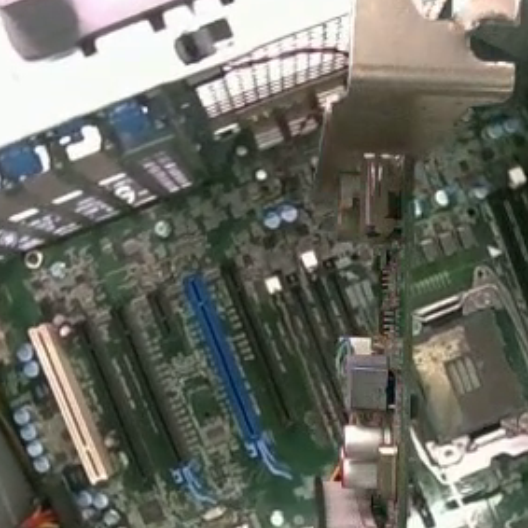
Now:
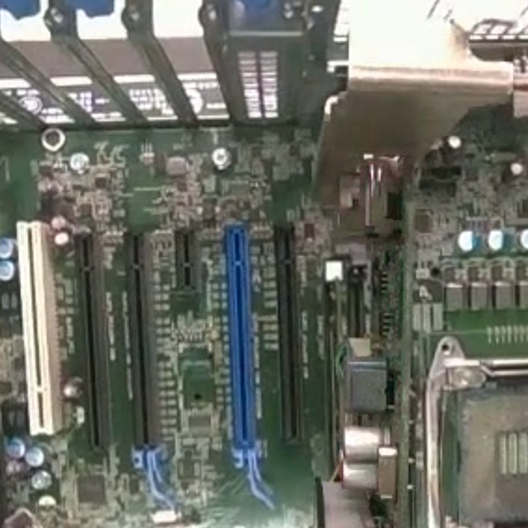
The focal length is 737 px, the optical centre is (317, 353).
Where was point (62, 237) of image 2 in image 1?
[65, 330]
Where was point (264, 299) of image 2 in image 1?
[231, 323]
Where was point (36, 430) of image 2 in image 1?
[95, 479]
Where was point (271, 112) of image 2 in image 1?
[185, 183]
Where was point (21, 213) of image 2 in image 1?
[29, 322]
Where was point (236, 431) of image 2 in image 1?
[244, 431]
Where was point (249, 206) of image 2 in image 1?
[195, 257]
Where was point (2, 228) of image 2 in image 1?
[19, 338]
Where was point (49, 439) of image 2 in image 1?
[107, 484]
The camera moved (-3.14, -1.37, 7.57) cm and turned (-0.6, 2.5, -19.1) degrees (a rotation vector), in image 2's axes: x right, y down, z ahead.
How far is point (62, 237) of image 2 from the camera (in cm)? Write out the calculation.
In image 1: (65, 330)
Lens distortion: small
Corrected for the turn = (65, 330) rotated by (0.6, -2.5, 19.1) degrees = (52, 234)
Disparity in x = 52 - 62 = -10 px
Pixels from centre = 52 - 317 = -265 px
Depth = (focal length · move right - pixels from centre · move ahead) / disparity = (737 · (-3.14) - (-265) · 7.57) / (-10) = (-2314.18 - (-2006.05)) / (-10) = -308.13 / (-10) = 30.8 cm
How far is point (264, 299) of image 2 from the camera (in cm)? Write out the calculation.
In image 1: (231, 323)
Lens distortion: small
Corrected for the turn = (231, 323) rotated by (0.6, -2.5, 19.1) degrees = (215, 283)
Disparity in x = 215 - 264 = -49 px
Pixels from centre = 215 - 317 = -102 px
Depth = (focal length · move right - pixels from centre · move ahead) / disparity = (737 · (-3.14) - (-102) · 7.57) / (-49) = (-2314.18 - (-772.14)) / (-49) = -1542.04 / (-49) = 31.5 cm
